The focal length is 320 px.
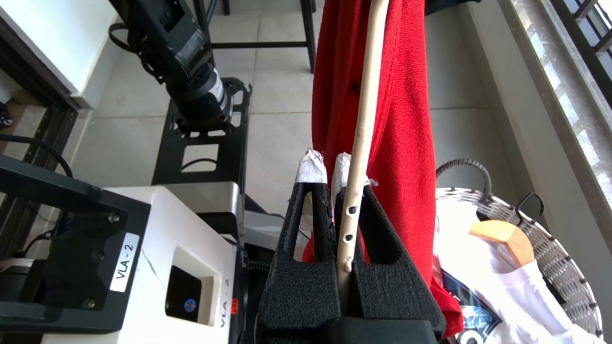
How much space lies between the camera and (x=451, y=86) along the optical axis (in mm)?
1242

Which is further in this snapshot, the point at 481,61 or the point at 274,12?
the point at 274,12

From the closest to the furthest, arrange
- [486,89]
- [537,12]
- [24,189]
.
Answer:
[24,189] → [537,12] → [486,89]

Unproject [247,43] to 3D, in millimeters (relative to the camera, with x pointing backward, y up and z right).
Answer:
(-1238, 492, -223)

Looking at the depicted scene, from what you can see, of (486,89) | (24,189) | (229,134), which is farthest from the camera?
(486,89)

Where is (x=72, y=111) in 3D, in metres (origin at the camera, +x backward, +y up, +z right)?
(-1.238, 0.237, -0.910)

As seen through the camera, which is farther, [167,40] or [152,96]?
[152,96]

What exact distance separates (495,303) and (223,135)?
545mm

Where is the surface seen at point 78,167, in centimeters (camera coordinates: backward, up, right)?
(-114.4, 1.5, -81.7)

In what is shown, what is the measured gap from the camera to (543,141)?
2.882ft

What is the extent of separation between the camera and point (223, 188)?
1.703 ft

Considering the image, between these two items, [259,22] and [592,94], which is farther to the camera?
[259,22]

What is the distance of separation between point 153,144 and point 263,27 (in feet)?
2.369

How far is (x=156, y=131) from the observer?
1.210m

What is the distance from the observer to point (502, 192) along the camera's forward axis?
101.8 cm

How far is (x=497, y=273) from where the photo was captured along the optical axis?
60.1cm

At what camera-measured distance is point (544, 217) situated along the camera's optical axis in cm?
89.2

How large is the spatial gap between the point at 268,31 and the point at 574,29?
1.093 m

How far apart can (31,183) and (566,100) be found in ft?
3.478

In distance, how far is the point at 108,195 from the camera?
0.786ft

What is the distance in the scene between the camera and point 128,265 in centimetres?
23.5

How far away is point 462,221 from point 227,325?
464 millimetres

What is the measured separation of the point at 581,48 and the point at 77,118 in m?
1.659
